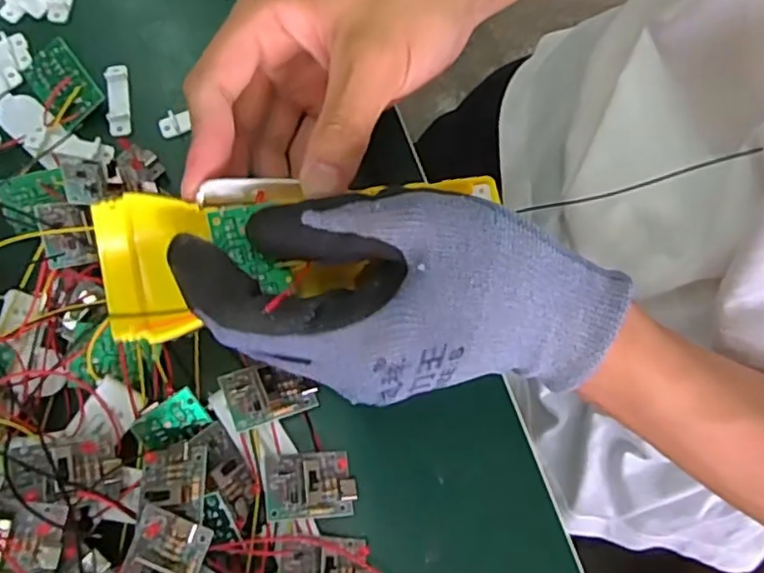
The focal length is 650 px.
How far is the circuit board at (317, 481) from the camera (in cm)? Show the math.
Endpoints: (265, 487), (357, 487)
True span ≈ 3.6 cm
Apparent span = 357 − 265 = 92 px
Distance from the camera = focal length × true span ÷ apparent span = 650 × 3.6 ÷ 92 = 25.4 cm
